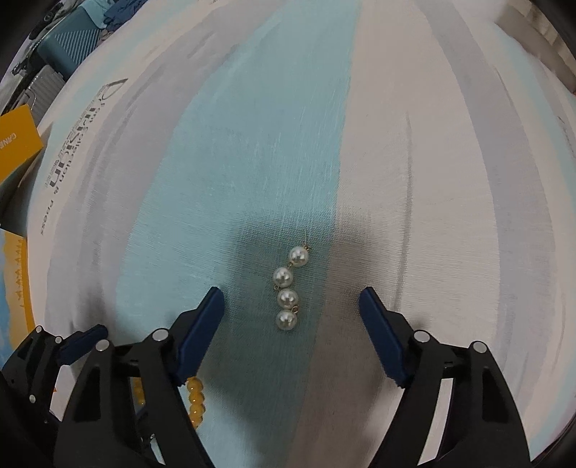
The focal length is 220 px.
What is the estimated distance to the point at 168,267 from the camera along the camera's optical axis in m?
0.129

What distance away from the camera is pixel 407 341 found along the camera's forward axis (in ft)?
0.235

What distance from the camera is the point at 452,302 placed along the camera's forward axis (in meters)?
0.117

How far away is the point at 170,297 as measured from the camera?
0.407ft

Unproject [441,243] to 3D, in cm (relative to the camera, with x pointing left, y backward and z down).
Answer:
(-10.1, -12.8, 0.6)

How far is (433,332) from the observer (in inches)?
4.42

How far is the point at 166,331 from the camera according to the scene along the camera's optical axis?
2.83 inches

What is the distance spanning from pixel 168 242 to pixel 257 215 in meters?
0.065

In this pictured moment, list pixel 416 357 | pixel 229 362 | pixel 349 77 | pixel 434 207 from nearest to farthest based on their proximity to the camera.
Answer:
1. pixel 416 357
2. pixel 229 362
3. pixel 434 207
4. pixel 349 77

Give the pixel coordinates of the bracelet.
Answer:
(196, 396)

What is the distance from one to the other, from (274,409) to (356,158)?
0.175 meters

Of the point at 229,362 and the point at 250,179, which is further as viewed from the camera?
the point at 250,179

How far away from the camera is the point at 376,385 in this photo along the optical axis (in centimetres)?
10.5

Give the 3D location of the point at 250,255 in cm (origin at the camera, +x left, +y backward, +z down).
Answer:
(2.5, -13.0, 1.2)

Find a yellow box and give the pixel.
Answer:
(18, 144)

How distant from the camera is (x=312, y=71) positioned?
0.570ft

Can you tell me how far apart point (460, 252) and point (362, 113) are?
0.133 m

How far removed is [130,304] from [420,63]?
0.392 meters

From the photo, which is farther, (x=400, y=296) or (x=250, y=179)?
(x=250, y=179)
